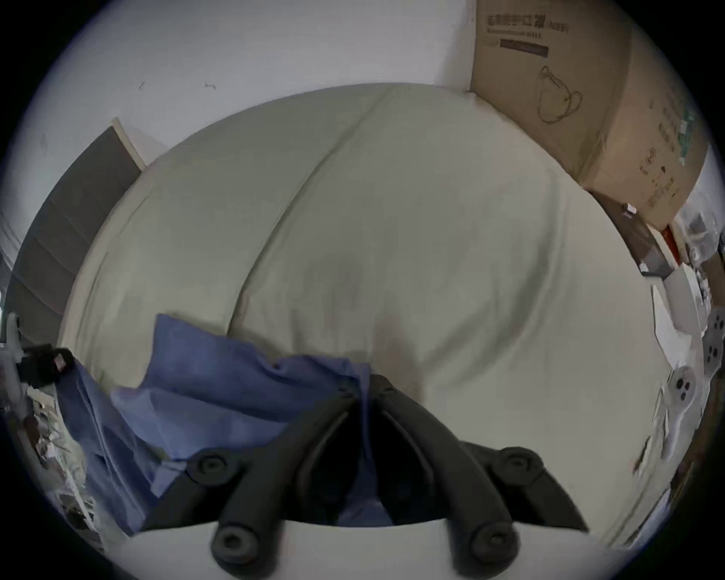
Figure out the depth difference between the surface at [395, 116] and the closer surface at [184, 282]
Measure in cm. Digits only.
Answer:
12.2
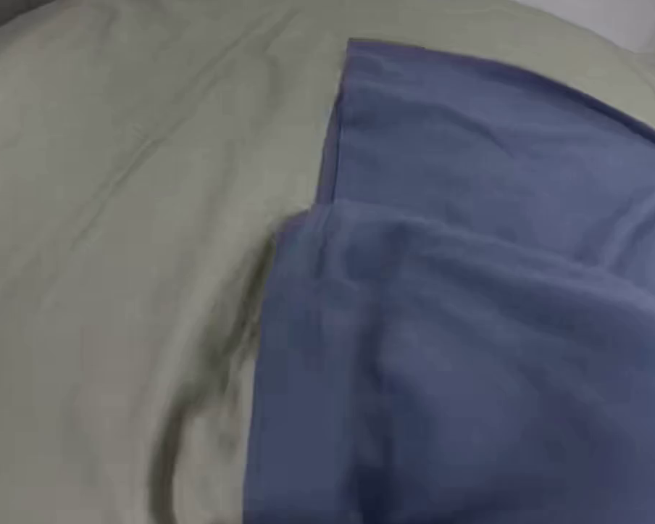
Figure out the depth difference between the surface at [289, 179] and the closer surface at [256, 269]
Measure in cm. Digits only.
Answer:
3.8
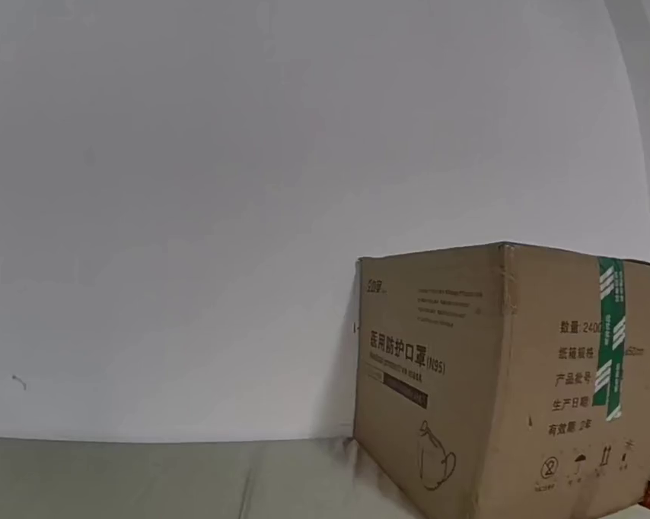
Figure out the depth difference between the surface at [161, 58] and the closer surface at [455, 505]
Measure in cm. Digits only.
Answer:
42.2
